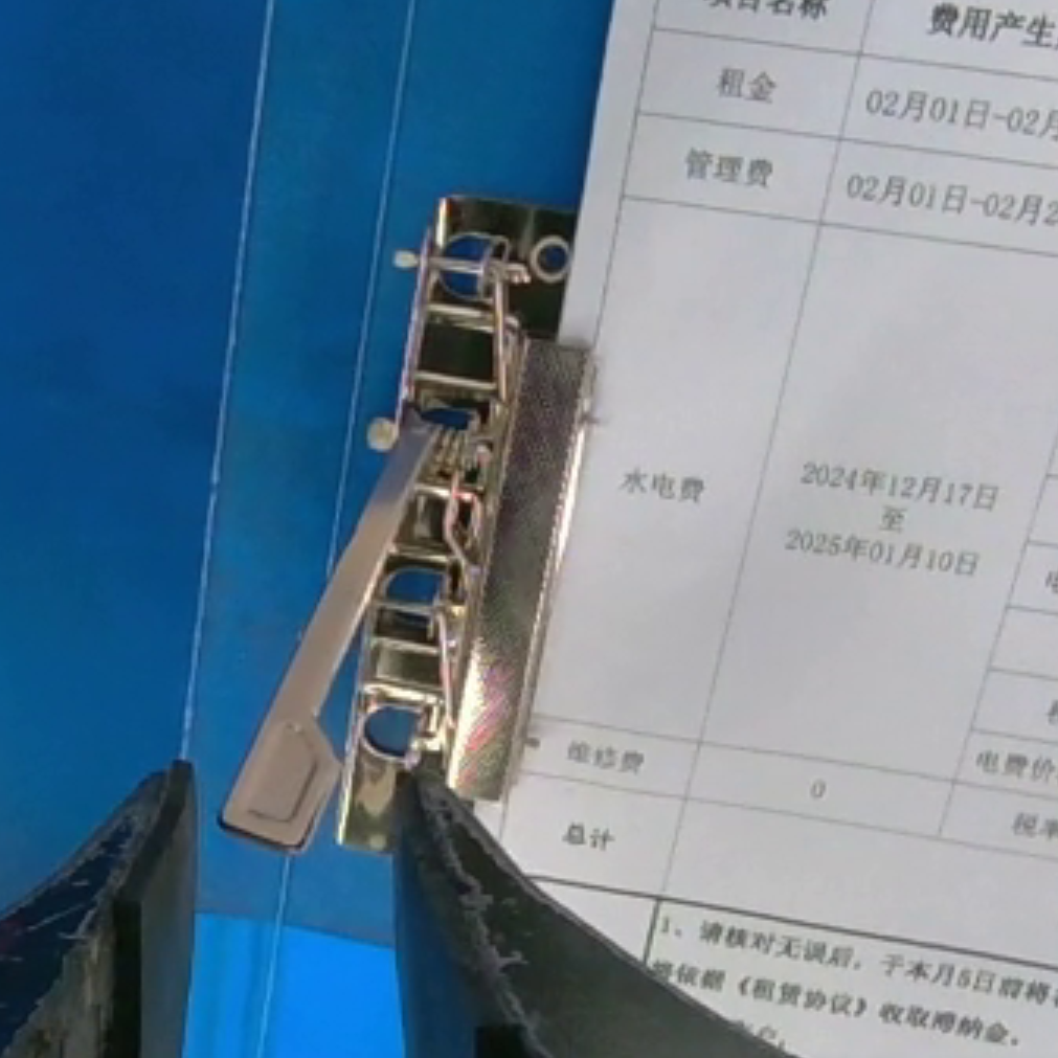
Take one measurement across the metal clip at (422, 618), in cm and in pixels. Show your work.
True size ~ 9.9 cm
Edge pixels: (350, 844), (554, 210)
Size in pixels = sqrt((554 - 350)**2 + (844 - 210)**2) = 666 px
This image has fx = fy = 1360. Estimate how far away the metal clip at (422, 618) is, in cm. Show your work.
Depth = focal length * true size / size in pixels = 1360 * 9.9 / 666 = 20.2 cm
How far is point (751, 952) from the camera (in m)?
0.211
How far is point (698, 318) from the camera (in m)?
0.182
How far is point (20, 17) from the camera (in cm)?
18.2
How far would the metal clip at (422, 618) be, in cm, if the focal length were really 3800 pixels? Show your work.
Depth = focal length * true size / size in pixels = 3800 * 9.9 / 666 = 56.5 cm
